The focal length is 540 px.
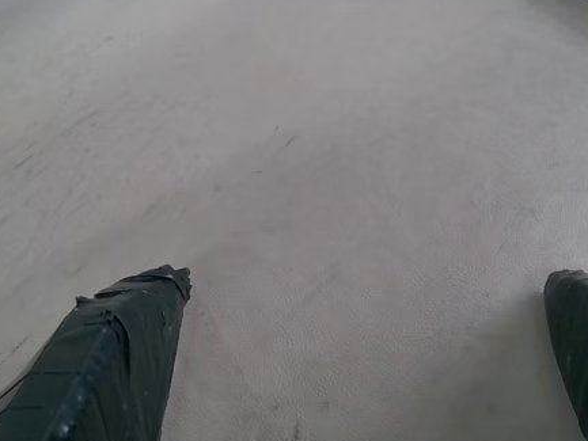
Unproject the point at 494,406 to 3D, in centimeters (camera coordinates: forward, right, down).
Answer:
(8.9, 3.4, 3.2)

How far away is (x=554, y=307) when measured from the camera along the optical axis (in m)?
0.093

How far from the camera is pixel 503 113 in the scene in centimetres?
13.4

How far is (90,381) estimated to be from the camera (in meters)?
0.062

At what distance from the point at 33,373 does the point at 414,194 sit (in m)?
0.087

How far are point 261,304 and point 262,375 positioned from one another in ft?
0.052

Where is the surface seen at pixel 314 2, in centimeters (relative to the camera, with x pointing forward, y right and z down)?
(18.3, 0.7, -7.3)

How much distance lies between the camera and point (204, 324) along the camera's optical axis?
0.110 meters

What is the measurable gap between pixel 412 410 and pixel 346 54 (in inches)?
4.24

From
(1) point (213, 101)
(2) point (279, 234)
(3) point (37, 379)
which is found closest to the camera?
(3) point (37, 379)

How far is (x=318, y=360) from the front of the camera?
0.100 metres

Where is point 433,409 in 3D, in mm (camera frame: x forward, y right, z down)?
(90, 24, 32)

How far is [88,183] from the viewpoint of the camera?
149 mm

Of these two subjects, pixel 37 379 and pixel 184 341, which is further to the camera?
pixel 184 341

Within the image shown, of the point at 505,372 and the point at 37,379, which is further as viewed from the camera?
the point at 505,372

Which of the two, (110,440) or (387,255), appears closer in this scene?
(110,440)

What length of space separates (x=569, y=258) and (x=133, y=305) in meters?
0.084

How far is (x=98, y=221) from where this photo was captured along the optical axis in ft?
0.453

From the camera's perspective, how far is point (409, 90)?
0.146 metres

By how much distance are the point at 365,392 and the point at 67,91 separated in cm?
14.3

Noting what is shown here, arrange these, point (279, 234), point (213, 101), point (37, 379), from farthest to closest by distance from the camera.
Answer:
1. point (213, 101)
2. point (279, 234)
3. point (37, 379)

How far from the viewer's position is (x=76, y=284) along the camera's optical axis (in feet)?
0.412

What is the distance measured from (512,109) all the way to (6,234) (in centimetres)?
13.4
